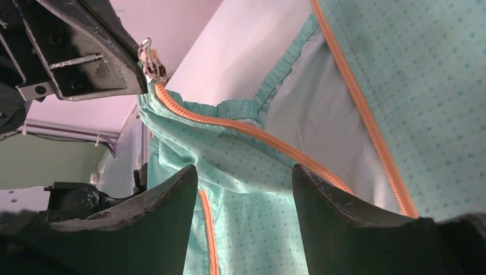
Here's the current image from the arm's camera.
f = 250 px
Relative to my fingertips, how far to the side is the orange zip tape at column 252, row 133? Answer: 0.5cm right
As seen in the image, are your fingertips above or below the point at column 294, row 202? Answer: above
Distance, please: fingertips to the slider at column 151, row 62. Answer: 7.8cm
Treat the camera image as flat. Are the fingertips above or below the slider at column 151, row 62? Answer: below
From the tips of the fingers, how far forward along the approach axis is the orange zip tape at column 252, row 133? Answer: 2.1cm
